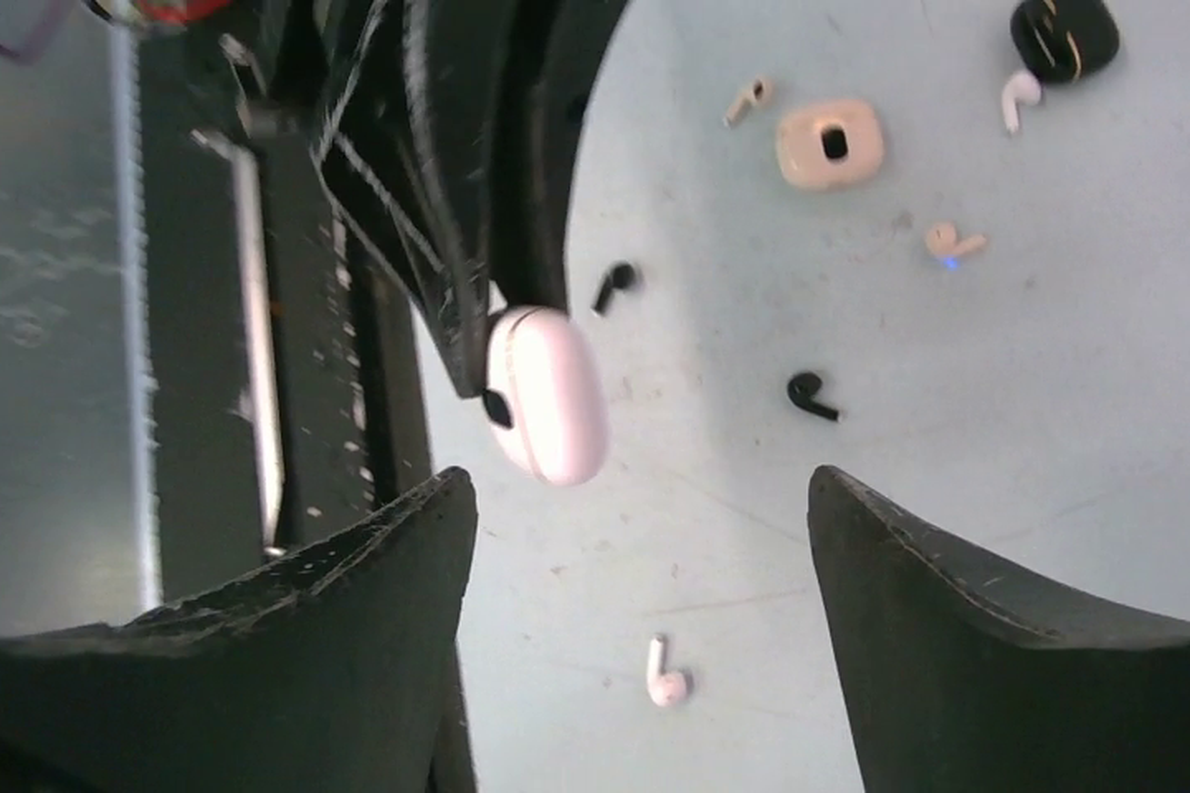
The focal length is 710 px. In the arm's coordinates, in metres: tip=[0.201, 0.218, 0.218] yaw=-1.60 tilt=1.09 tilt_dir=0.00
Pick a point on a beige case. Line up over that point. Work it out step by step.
Beige case: at (830, 144)
Spot straight below the gripper: (675, 520)
Gap right in the picture ≈ 0.085 m
Gap up in the picture ≈ 0.187 m
Picture right, in the arm's axes = (cos(yaw), sin(yaw)) = (cos(-1.60), sin(-1.60)) = (-0.029, -1.000)
Picture up, in the arm's axes = (-sin(yaw), cos(yaw)) = (1.000, -0.029)
Move = gap right × picture right + gap up × picture up = 0.085 × (-0.029, -1.000) + 0.187 × (1.000, -0.029) = (0.185, -0.090) m
Goal = tip + move = (0.201, 0.218) + (0.185, -0.090) = (0.386, 0.128) m
Length of the move = √(0.185² + (-0.090)²) = 0.206 m
Lined up before the move (within 0.02 m)? 0.206 ≥ 0.02, so no
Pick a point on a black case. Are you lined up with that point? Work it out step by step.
Black case: at (1066, 38)
Spot straight below the gripper: (675, 520)
Gap right in the picture ≈ 0.206 m
Gap up in the picture ≈ 0.237 m
Picture right, in the arm's axes = (cos(yaw), sin(yaw)) = (cos(-1.60), sin(-1.60)) = (-0.029, -1.000)
Picture up, in the arm's axes = (-sin(yaw), cos(yaw)) = (1.000, -0.029)
Move = gap right × picture right + gap up × picture up = 0.206 × (-0.029, -1.000) + 0.237 × (1.000, -0.029) = (0.231, -0.213) m
Goal = tip + move = (0.201, 0.218) + (0.231, -0.213) = (0.432, 0.005) m
Length of the move = √(0.231² + (-0.213)²) = 0.314 m
Lined up (within 0.02 m)? 0.314 ≥ 0.02, so no
